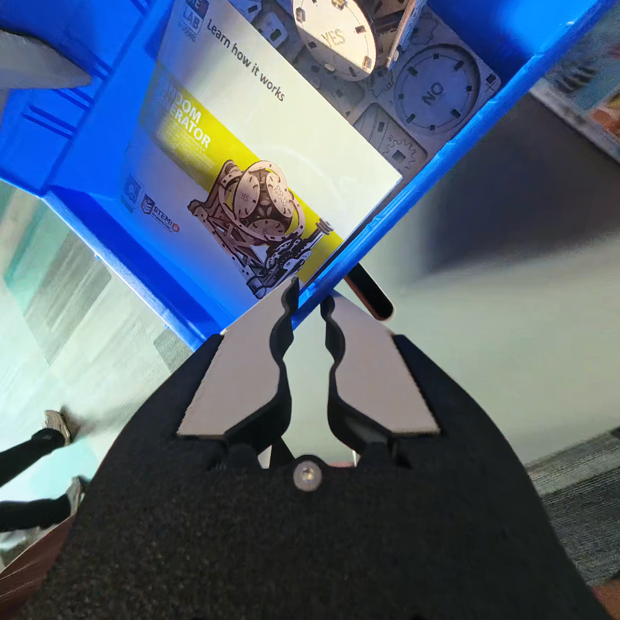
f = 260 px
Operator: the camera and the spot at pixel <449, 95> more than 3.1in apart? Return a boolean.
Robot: True
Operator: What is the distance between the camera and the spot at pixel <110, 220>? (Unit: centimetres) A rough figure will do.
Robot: Roughly 21cm
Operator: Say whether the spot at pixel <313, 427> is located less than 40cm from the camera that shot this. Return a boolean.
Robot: True
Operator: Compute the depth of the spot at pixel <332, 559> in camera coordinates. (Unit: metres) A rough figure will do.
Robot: Roughly 0.04m
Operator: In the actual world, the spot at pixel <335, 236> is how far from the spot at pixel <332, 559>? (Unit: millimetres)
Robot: Roughly 166mm
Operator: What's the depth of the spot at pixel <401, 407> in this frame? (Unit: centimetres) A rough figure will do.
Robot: Roughly 7cm
